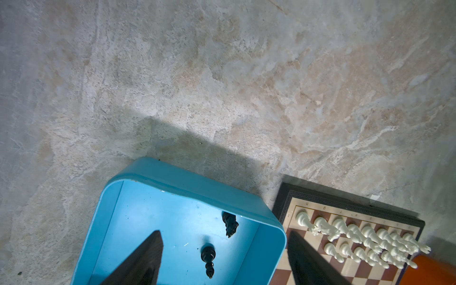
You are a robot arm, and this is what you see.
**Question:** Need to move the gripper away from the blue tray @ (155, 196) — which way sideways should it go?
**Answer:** Right

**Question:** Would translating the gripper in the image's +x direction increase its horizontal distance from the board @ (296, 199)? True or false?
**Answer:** False

